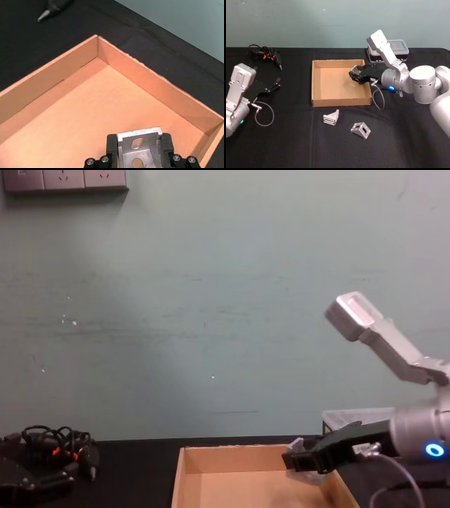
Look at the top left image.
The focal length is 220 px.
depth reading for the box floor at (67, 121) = 26.4 centimetres
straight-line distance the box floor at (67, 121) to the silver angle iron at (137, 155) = 9.0 centimetres
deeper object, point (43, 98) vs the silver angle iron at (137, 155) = point (43, 98)
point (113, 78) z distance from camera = 30.9 centimetres
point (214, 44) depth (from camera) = 63.8 centimetres
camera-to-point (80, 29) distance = 37.7 centimetres
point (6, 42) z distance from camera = 34.7 centimetres
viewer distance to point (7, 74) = 30.7 centimetres
